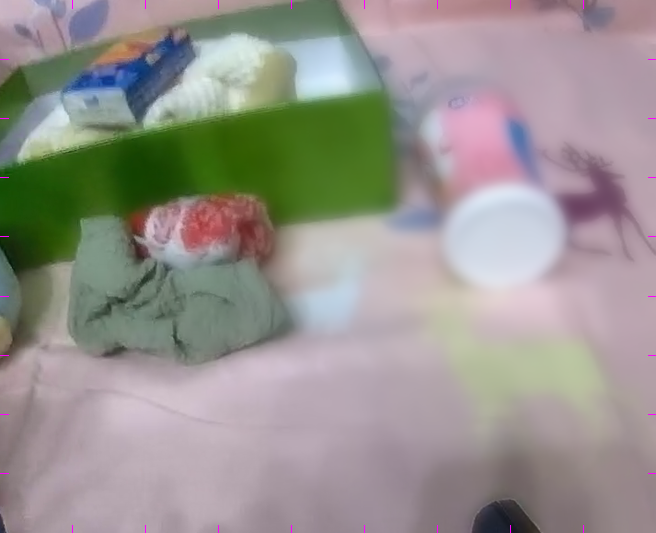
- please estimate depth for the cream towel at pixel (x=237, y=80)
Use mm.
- ~311 mm.
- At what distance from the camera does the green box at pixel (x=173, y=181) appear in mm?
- ~275 mm.
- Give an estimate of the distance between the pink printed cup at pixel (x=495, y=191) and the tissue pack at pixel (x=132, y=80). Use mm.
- ~194 mm.
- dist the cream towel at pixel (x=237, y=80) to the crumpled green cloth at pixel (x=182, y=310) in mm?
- ~153 mm.
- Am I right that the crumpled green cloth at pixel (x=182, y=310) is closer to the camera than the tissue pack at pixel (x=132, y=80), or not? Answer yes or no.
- Yes.
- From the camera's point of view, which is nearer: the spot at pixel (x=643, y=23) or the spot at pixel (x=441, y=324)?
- The spot at pixel (x=441, y=324).
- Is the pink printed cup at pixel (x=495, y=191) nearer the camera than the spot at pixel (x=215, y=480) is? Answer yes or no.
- No.
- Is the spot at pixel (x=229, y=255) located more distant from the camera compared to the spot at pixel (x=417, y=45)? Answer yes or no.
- No.
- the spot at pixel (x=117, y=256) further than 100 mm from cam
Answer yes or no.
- Yes.
